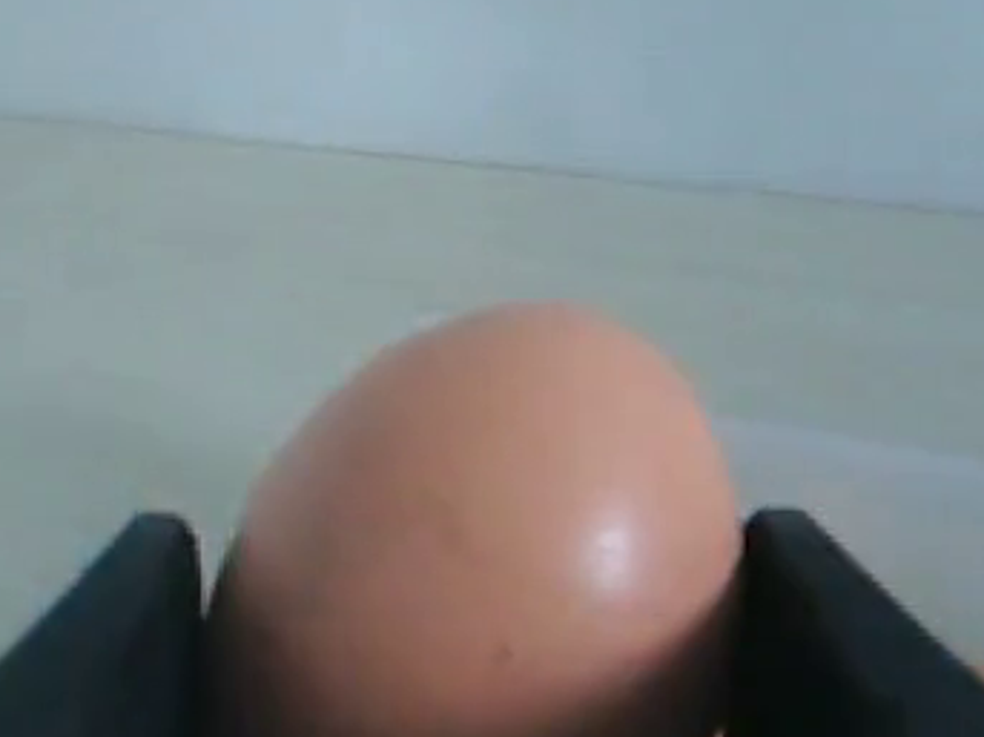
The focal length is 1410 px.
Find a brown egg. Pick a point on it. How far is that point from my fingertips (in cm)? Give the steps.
Where the fingertips would meet: at (471, 614), depth ~ 12.0 cm
Brown egg: at (471, 612), depth ~ 9.9 cm
Ahead = object depth - fingertip depth = 9.9 - 12.0 = -2.1 cm
Right of the fingertips ~ 0.0 cm
Down from the fingertips ~ -0.6 cm
Straight-line distance = sqrt(ahead**2 + right**2 + down**2) = sqrt((-2.1)**2 + 0.0**2 + (-0.6)**2) = 2.2 cm
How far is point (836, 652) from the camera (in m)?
0.09
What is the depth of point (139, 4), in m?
0.61
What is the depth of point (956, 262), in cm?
42.4
